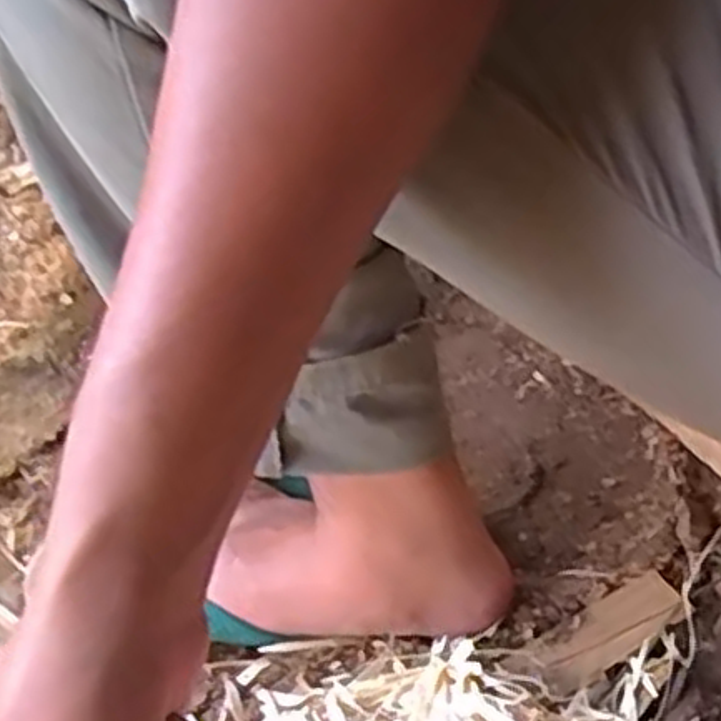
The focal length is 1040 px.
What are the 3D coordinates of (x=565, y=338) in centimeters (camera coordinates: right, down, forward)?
(8.4, -0.8, 42.0)

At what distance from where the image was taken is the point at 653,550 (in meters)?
0.60

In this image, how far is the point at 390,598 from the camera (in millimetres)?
549

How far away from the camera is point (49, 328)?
0.70m

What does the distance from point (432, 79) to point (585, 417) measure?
0.40 meters

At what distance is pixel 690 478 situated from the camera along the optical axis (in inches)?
24.62

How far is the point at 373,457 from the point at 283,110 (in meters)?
0.24

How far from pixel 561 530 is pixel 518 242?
289mm

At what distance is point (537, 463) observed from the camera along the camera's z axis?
0.67 meters

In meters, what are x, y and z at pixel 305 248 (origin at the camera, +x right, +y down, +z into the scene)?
(-0.015, -0.031, 0.302)

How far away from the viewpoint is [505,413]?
2.252 ft

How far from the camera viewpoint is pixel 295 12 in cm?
28.3

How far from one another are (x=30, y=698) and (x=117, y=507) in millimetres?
54

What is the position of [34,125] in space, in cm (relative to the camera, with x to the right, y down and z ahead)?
(-13.1, -9.4, 44.3)

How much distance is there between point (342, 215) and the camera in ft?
1.01

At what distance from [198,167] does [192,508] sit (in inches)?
3.72

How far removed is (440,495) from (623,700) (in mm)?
154

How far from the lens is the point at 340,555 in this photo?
53.9cm
